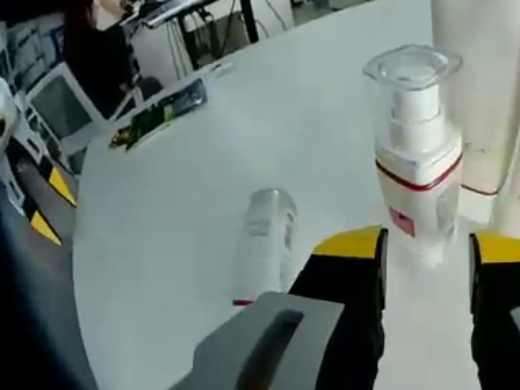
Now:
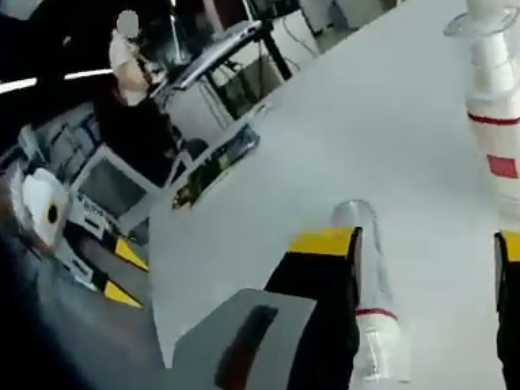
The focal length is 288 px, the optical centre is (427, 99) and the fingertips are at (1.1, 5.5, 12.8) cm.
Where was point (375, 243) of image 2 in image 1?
[285, 238]
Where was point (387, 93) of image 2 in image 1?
[339, 86]
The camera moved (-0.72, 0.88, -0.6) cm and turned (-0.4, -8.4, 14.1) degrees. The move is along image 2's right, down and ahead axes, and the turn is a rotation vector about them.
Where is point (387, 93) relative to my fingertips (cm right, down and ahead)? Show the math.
In image 1: (339, 86)
Lens distortion: small
With the camera's turn undone = (339, 86) rotated by (0.4, 8.4, -14.1) degrees = (382, 101)
Shift in y = 101 - 93 = 8 px, too small to triangulate
Depth ≈ 35.2 cm
Right of the camera ≈ -4.9 cm
Down from the camera ≈ -0.9 cm
Offset = (right, down, depth) - fingertips = (-4.9, -0.9, 35.2) - (1.1, 5.5, 12.8) = (-6.0, -6.4, 22.4) cm
If I closed now, would that point be between the fingertips? no
